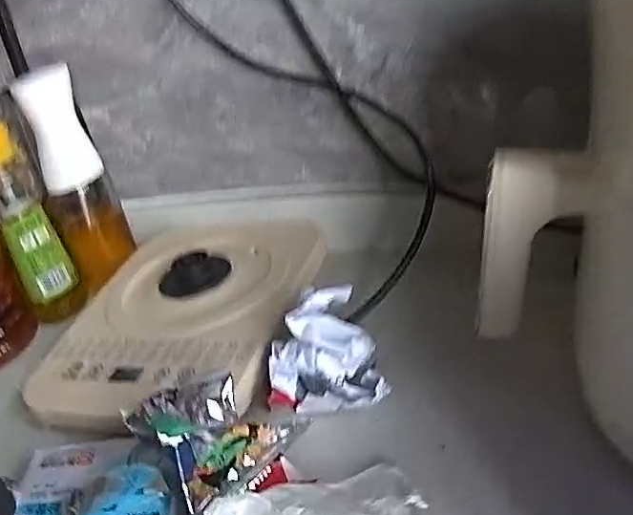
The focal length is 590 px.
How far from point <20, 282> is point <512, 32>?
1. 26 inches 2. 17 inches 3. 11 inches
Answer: 2
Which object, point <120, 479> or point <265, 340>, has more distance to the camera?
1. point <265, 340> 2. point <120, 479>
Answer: 1
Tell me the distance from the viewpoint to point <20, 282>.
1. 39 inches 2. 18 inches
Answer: 2
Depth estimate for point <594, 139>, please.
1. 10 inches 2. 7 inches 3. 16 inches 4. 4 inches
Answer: 1
